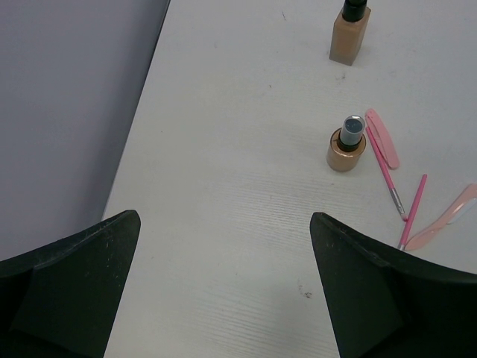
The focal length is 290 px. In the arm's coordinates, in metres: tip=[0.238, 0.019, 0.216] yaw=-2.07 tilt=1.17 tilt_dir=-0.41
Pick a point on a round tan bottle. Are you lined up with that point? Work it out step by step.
Round tan bottle: at (346, 148)
Where the gripper would land if lowered straight down: (266, 245)
Gap right in the picture ≈ 0.089 m
Gap up in the picture ≈ 0.090 m
Picture right, in the arm's axes = (cos(yaw), sin(yaw)) = (cos(-2.07), sin(-2.07)) = (-0.479, -0.878)
Picture up, in the arm's axes = (-sin(yaw), cos(yaw)) = (0.878, -0.479)
Move = gap right × picture right + gap up × picture up = 0.089 × (-0.479, -0.878) + 0.090 × (0.878, -0.479) = (0.036, -0.121) m
New position = tip + move = (0.238, 0.019) + (0.036, -0.121) = (0.274, -0.102) m
Length of the move = √(0.036² + (-0.121)²) = 0.126 m
Lined up (within 0.02 m)? 0.126 ≥ 0.02, so no
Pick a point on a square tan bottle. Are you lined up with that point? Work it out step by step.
Square tan bottle: at (349, 41)
Where the gripper would land if lowered straight down: (266, 245)
Gap right in the picture ≈ 0.108 m
Gap up in the picture ≈ 0.230 m
Picture right, in the arm's axes = (cos(yaw), sin(yaw)) = (cos(-2.07), sin(-2.07)) = (-0.479, -0.878)
Picture up, in the arm's axes = (-sin(yaw), cos(yaw)) = (0.878, -0.479)
Move = gap right × picture right + gap up × picture up = 0.108 × (-0.479, -0.878) + 0.230 × (0.878, -0.479) = (0.150, -0.205) m
New position = tip + move = (0.238, 0.019) + (0.150, -0.205) = (0.388, -0.186) m
Length of the move = √(0.150² + (-0.205)²) = 0.254 m
Lined up (within 0.02 m)? 0.254 ≥ 0.02, so no
